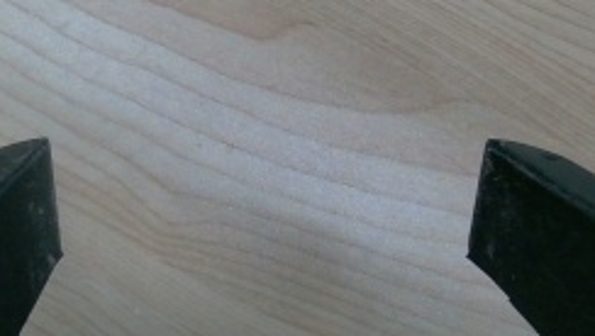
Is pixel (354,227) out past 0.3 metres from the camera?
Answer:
no
